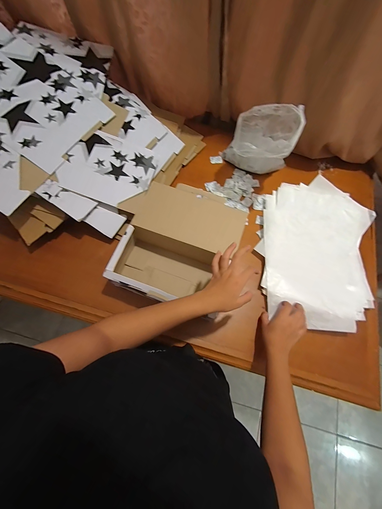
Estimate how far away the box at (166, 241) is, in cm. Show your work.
Edge pixels: (125, 204), (238, 243)
True span: about 33.4 cm
Span in pixels = sqrt((238 - 125)^2 + (243 - 204)^2) = 120 px
Focal length: about 220 px
Distance from the camera = focal length * true span / span in pixels = 220 * 33.4 / 120 = 61.2 cm
